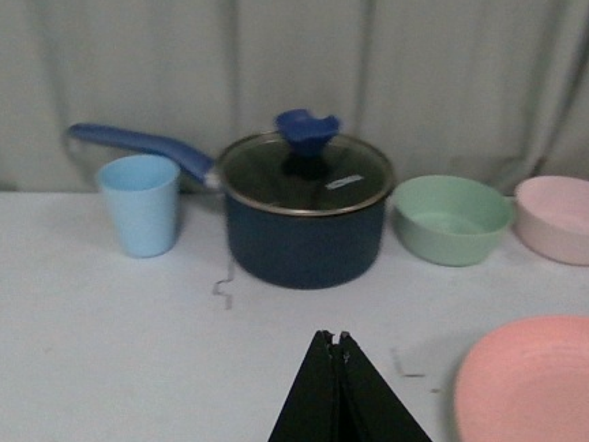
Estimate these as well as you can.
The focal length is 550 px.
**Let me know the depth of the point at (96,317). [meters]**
0.473 meters

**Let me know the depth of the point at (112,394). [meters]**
0.404 meters

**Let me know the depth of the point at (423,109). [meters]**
0.564 meters

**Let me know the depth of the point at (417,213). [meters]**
0.615 meters

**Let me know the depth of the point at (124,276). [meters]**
0.521 meters

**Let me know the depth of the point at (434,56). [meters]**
0.530 meters

